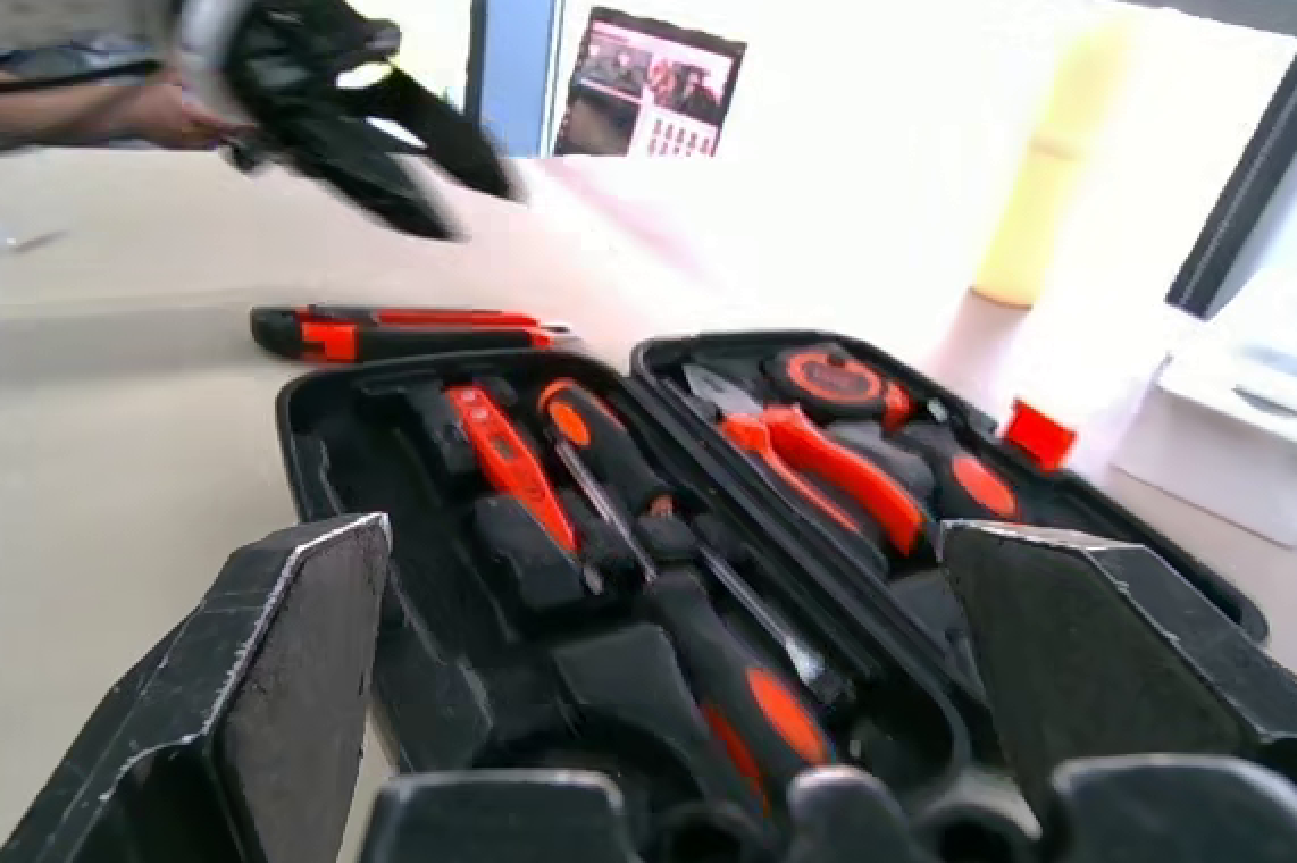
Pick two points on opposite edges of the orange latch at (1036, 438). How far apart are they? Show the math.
True size ≈ 2.8 cm
Endpoints: (1008, 421), (1067, 456)
Size in the image = √((1067 - 1008)² + (456 - 421)²) = 69 px
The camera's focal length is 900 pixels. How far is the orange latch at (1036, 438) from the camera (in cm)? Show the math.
Depth = focal length × true size / size in the image = 900 × 2.8 / 69 = 36.5 cm
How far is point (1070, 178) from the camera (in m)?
0.593
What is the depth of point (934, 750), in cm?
24.5
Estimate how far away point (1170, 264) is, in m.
0.712
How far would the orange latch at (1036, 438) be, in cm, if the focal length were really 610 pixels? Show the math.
Depth = focal length × true size / size in the image = 610 × 2.8 / 69 = 24.8 cm
